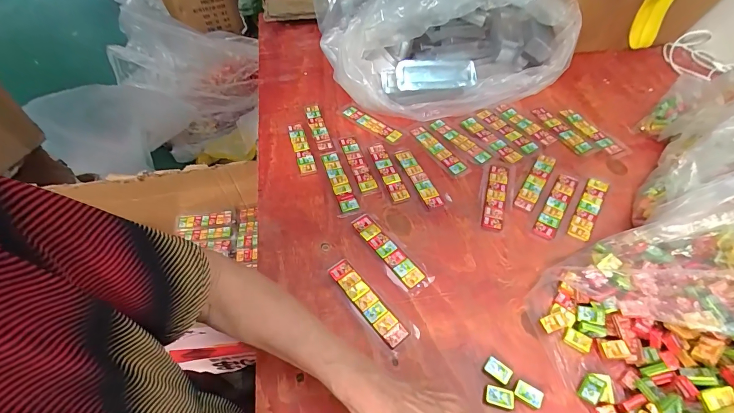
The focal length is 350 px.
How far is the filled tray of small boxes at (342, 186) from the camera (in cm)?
52.5
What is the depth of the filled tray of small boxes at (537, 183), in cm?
51.7
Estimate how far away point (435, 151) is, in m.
0.56
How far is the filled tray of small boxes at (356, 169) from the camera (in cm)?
54.7
